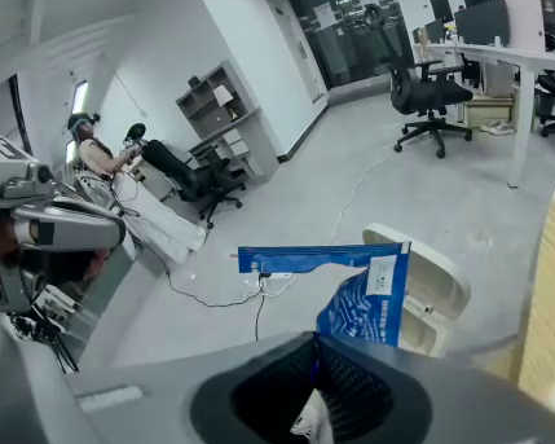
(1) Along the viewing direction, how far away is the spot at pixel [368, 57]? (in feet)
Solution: 9.3 ft
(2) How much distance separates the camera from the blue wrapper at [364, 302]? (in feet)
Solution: 0.4 ft
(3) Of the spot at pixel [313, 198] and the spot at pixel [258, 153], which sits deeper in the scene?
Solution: The spot at pixel [258, 153]
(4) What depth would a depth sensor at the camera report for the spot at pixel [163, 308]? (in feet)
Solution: 5.0 ft
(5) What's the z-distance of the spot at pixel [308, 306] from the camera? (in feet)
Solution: 2.9 ft
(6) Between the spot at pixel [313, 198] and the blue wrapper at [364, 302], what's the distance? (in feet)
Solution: 4.7 ft
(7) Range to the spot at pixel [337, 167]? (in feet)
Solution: 5.5 ft
